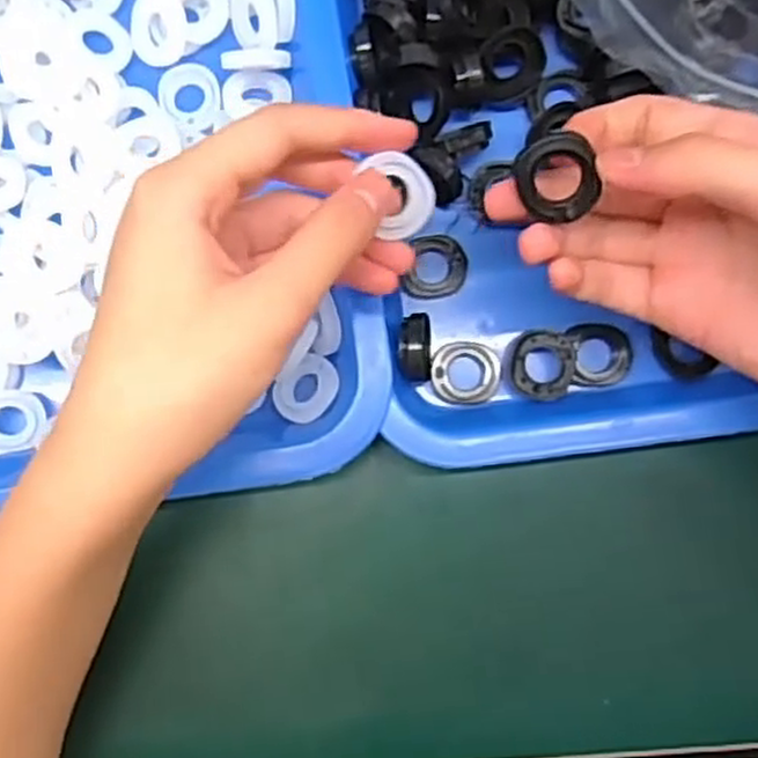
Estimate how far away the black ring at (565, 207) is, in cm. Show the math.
Opposite edges: (559, 130), (559, 224)
True size ≈ 2.8 cm
Size in pixels = 224 − 130 = 94 px
Focal length ≈ 860 px
Distance = focal length × true size ÷ size in pixels = 860 × 2.8 ÷ 94 = 25.6 cm
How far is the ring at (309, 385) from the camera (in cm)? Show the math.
Opposite edges: (330, 360), (281, 416)
True size ≈ 2.8 cm
Size in pixels = √((330 − 281)² + (416 − 360)²) = 74 px
Distance = focal length × true size ÷ size in pixels = 860 × 2.8 ÷ 74 = 32.5 cm
